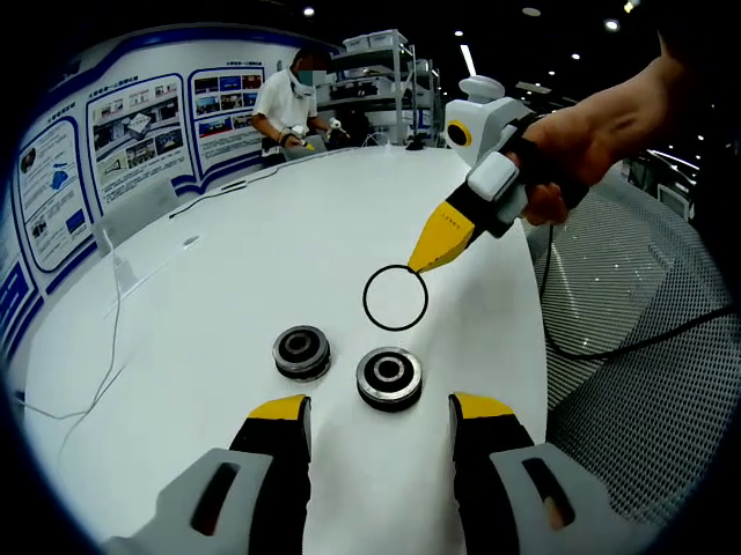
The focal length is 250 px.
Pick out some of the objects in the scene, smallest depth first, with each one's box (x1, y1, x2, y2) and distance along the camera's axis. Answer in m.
- metal bearing: [357, 347, 423, 412]; 0.143 m
- metal bearing: [272, 326, 330, 380]; 0.161 m
- white storage bin: [366, 110, 412, 126]; 2.217 m

